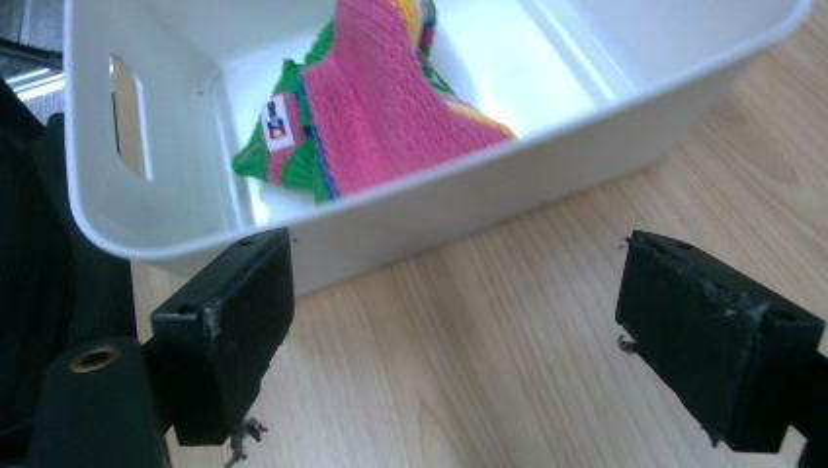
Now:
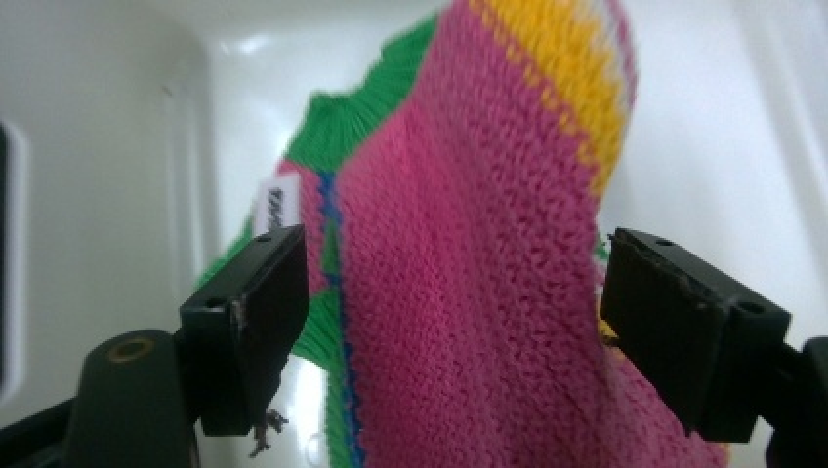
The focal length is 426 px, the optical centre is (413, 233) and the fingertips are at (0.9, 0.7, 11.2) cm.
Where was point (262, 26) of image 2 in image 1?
[253, 50]
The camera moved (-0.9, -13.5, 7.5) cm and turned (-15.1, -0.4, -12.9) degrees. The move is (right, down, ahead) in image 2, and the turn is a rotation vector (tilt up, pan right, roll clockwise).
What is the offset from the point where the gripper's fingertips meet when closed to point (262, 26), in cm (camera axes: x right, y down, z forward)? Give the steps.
In image 1: (253, 50)
Lens distortion: small
Corrected for the turn = (253, 50) rotated by (15.1, 0.4, 12.9) degrees = (294, -142)
Shift in y = -142 - 26 = -168 px
Pixels from centre = -142 - 233 = -375 px
Depth = (focal length * move down - pixels from centre * move ahead) / shift = (426 * (-13.5) - (-375) * 7.5) / (-168) = (-5751 - (-2812.5)) / (-168) = -2938.5 / (-168) = 17.5 cm
Right of the camera = (x - centre x) * depth / focal length = (262 - 413) * 17.5 / 426 = -6.2 cm
Down from the camera = (y - centre y) * depth / focal length = (26 - 233) * 17.5 / 426 = -8.5 cm
Offset = (right, down, depth) - fingertips = (-6.2, -8.5, 17.5) - (0.9, 0.7, 11.2) = (-7.1, -9.2, 6.3) cm
Between the fingers? no
